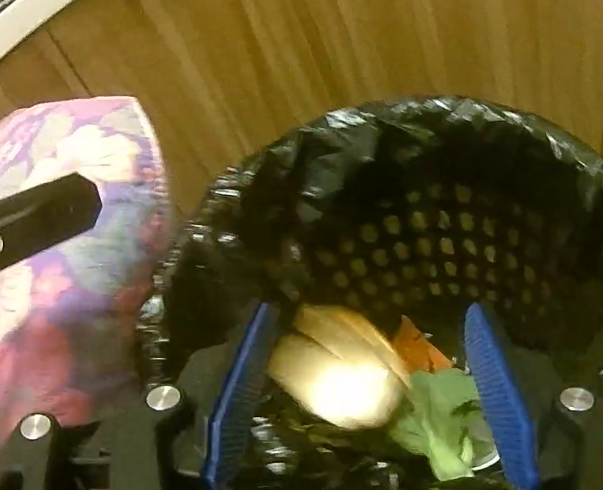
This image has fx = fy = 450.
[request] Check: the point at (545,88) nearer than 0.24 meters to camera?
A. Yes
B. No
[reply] B. No
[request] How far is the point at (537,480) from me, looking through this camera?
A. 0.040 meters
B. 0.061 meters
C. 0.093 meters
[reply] B. 0.061 meters
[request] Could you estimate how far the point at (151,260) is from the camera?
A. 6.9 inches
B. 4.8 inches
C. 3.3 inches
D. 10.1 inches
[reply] D. 10.1 inches
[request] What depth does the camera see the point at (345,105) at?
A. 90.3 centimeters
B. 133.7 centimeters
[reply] A. 90.3 centimeters
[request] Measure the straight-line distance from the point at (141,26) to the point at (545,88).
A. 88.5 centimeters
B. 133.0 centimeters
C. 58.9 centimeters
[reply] C. 58.9 centimeters
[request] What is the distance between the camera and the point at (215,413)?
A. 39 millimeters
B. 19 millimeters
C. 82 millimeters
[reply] C. 82 millimeters
